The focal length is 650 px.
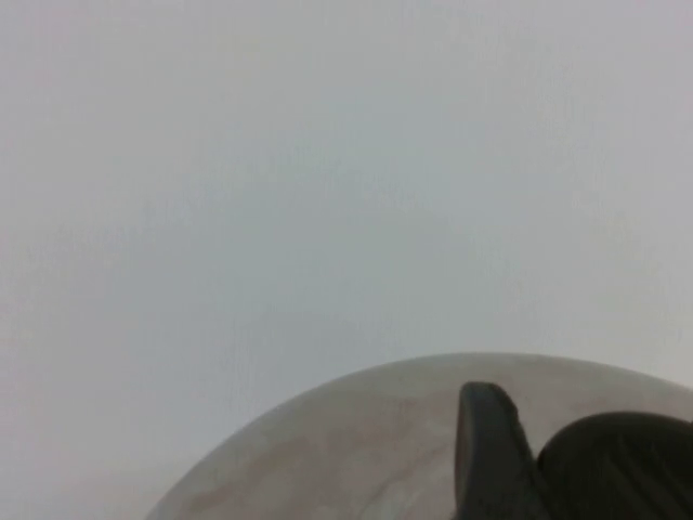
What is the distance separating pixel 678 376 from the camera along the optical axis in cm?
31.3

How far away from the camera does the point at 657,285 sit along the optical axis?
0.991ft

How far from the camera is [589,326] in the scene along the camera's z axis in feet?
1.003

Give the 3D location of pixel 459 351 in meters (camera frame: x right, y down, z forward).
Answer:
(0.055, 0.039, 0.306)

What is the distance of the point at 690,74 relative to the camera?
0.911ft

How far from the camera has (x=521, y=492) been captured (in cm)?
7.7

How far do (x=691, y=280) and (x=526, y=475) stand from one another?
0.260 metres

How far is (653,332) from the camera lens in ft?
1.009

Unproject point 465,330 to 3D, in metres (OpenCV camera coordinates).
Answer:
(0.057, 0.029, 0.303)

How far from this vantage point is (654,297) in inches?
11.95

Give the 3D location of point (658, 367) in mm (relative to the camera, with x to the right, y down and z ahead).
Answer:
(149, 47, 312)

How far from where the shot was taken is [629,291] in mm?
303

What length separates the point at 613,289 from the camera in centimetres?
30.2
